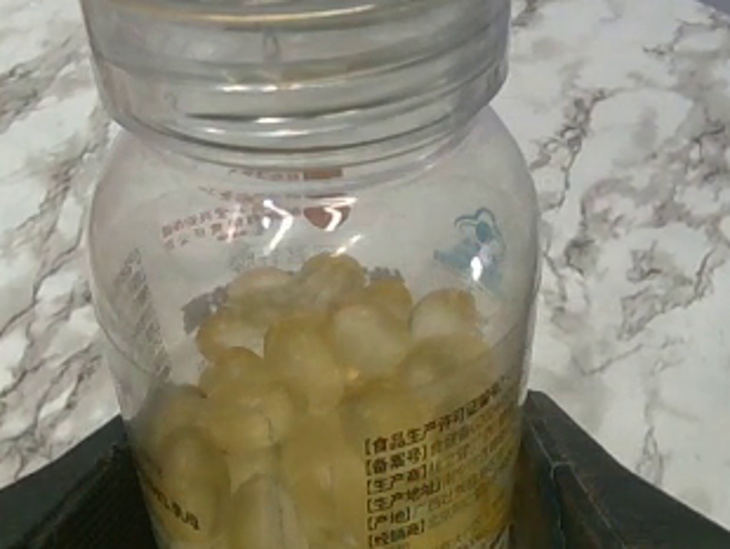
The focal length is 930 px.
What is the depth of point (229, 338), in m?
0.086
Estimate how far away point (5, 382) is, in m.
0.391
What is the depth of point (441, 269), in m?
0.086
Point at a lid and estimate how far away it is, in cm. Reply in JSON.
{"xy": [239, 38], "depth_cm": 6.9}
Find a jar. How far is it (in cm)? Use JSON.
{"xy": [316, 213], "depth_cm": 8.1}
